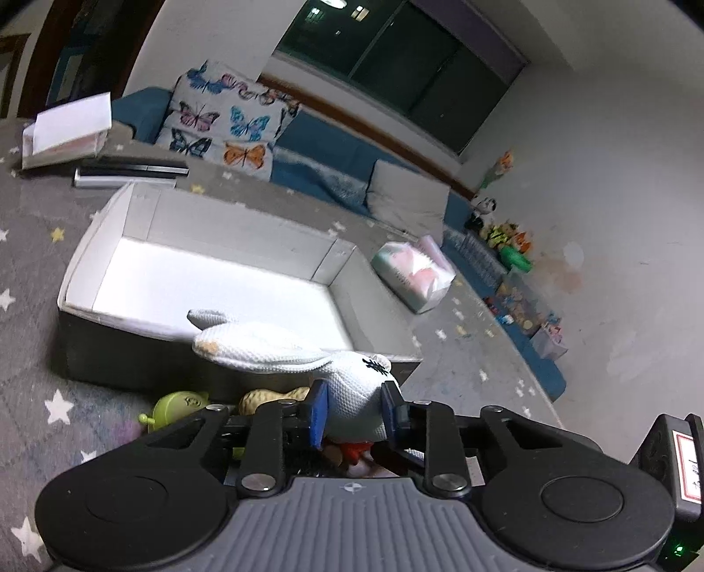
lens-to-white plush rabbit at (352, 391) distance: 0.14 m
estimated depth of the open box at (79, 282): 0.16 m
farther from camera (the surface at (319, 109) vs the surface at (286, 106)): the surface at (319, 109)
